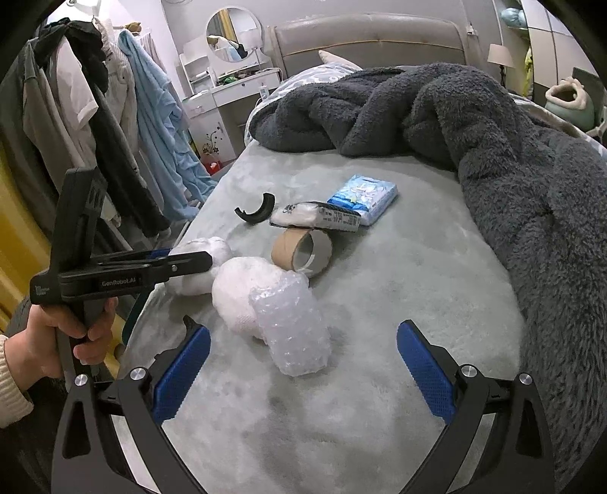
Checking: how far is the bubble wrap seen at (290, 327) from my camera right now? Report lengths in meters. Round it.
0.12 meters
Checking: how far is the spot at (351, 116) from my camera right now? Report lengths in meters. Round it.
0.35 meters
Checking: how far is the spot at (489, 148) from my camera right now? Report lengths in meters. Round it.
0.17 meters
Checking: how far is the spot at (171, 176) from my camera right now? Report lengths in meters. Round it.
1.04 meters
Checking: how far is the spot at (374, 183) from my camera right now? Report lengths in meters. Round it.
0.25 meters
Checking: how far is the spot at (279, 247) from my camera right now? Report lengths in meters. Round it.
0.18 meters
